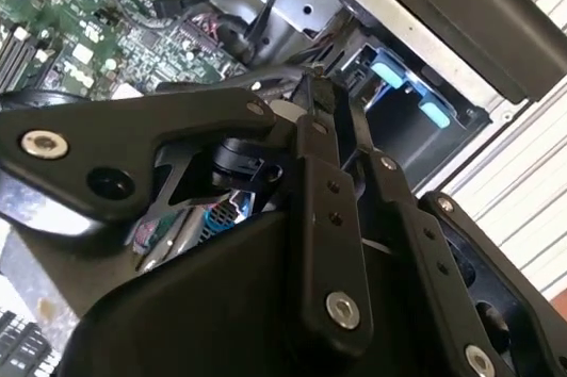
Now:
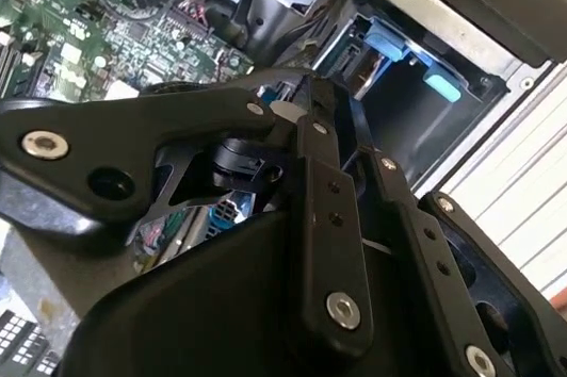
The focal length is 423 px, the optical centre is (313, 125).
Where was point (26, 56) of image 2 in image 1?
[40, 52]
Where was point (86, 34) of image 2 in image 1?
[100, 37]
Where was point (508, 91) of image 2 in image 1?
[491, 122]
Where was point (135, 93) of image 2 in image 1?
[140, 95]
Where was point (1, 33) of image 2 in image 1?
[19, 28]
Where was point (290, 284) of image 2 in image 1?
on the gripper
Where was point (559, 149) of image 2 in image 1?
[529, 183]
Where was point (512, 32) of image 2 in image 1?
[497, 72]
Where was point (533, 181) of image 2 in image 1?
[505, 212]
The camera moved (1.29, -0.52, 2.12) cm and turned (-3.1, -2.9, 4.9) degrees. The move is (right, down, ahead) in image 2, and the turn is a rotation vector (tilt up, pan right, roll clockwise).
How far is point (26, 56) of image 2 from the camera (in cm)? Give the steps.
Match in image 1: (40, 52)
Lens distortion: small
With the camera's turn undone = (40, 52) rotated by (3.1, 2.9, -4.9) degrees = (61, 53)
Disparity in x = 61 - 26 = 35 px
Pixels from centre = 61 - 313 = -252 px
Depth = (focal length * move right - pixels from centre * move ahead) / disparity = (423 * 1.29 - (-252) * 2.12) / 35 = (545.67 - (-534.24)) / 35 = 1079.91 / 35 = 30.9 cm
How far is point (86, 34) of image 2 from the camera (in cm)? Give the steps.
Match in image 1: (100, 37)
Lens distortion: small
With the camera's turn undone = (100, 37) rotated by (3.1, 2.9, -4.9) degrees = (116, 33)
Disparity in x = 116 - 86 = 30 px
Pixels from centre = 116 - 313 = -197 px
Depth = (focal length * move right - pixels from centre * move ahead) / disparity = (423 * 1.29 - (-197) * 2.12) / 30 = (545.67 - (-417.64)) / 30 = 963.31 / 30 = 32.1 cm
